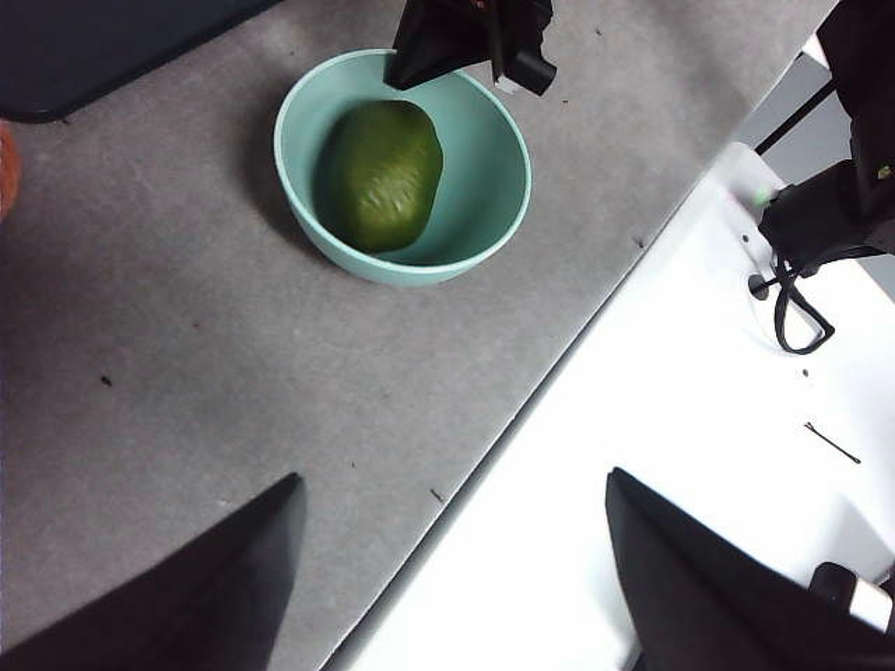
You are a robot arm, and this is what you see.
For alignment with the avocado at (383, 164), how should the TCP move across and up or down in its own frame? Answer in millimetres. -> It's 36 mm left and 42 mm up in the gripper's frame.
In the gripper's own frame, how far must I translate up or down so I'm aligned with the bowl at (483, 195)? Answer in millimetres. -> The up/down offset of the bowl at (483, 195) from the tool axis, in the end effector's frame, is 23 mm up.
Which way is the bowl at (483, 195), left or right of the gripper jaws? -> Right, no doubt.
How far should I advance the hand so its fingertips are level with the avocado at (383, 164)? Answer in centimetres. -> Still 20.1 cm.
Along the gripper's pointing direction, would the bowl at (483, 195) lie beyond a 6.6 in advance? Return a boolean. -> True
